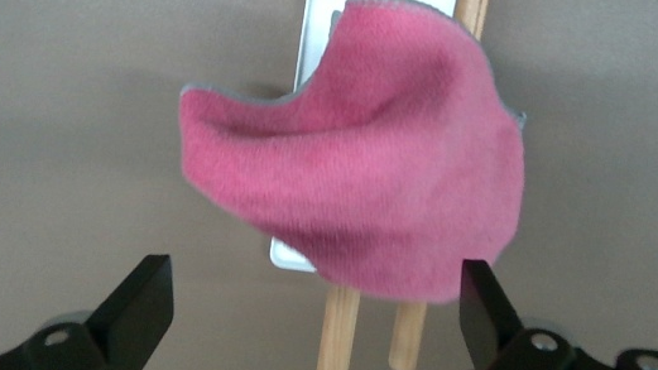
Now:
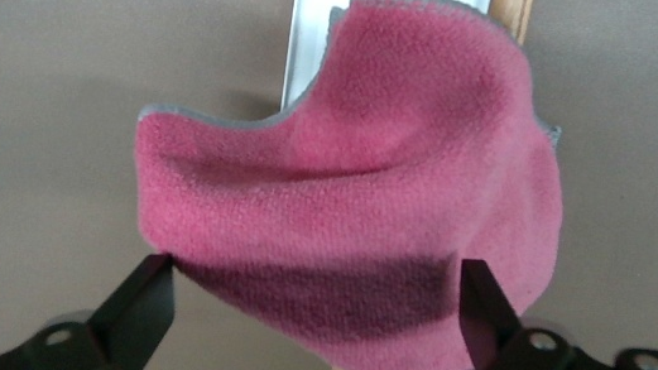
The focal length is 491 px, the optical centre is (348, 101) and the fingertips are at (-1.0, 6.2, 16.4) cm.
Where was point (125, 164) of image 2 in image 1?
[161, 143]
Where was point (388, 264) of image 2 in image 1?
[368, 193]
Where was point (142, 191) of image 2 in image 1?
[185, 144]
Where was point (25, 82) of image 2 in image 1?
[82, 73]
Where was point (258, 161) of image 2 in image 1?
[272, 128]
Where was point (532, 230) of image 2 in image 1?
[492, 189]
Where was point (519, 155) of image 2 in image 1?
[485, 131]
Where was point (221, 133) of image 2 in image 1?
[244, 106]
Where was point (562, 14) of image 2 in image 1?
[532, 20]
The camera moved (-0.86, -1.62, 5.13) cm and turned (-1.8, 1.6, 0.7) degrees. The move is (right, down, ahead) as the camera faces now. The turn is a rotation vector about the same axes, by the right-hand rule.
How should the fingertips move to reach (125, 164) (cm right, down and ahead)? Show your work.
Match in image 1: (161, 143)
Lens distortion: small
Corrected for the turn = (161, 143) rotated by (1.8, -1.6, -0.7) degrees = (146, 130)
Disparity in y = 130 - 164 = -34 px
Pixels from centre = 130 - 101 = 29 px
Depth = (focal length · move down - pixels from centre · move ahead) / disparity = (491 · (-1.62) - 29 · 5.13) / (-34) = (-795.42 - 148.77) / (-34) = -944.19 / (-34) = 27.8 cm
Right of the camera = (x - centre x) · depth / focal length = (125 - 348) · 27.8 / 491 = -12.6 cm
Down from the camera = (y - centre y) · depth / focal length = (164 - 101) · 27.8 / 491 = 3.6 cm
From the fingertips = (right, down, depth) - fingertips = (-12.6, 3.6, 27.8) - (-1.0, 6.2, 16.4) = (-11.6, -2.6, 11.4) cm
If I closed now, would that point be between the fingertips? no
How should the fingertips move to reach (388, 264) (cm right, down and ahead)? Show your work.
Match in image 1: (368, 193)
Lens distortion: small
Corrected for the turn = (368, 193) rotated by (1.8, -1.6, -0.7) degrees = (355, 177)
Disparity in y = 177 - 264 = -87 px
Pixels from centre = 177 - 101 = 76 px
Depth = (focal length · move down - pixels from centre · move ahead) / disparity = (491 · (-1.62) - 76 · 5.13) / (-87) = (-795.42 - 389.88) / (-87) = -1185.3 / (-87) = 13.6 cm
Right of the camera = (x - centre x) · depth / focal length = (388 - 348) · 13.6 / 491 = 1.1 cm
Down from the camera = (y - centre y) · depth / focal length = (264 - 101) · 13.6 / 491 = 4.5 cm
From the fingertips = (right, down, depth) - fingertips = (1.1, 4.5, 13.6) - (-1.0, 6.2, 16.4) = (2.1, -1.7, -2.8) cm
If I closed now, would that point be between the fingertips? no
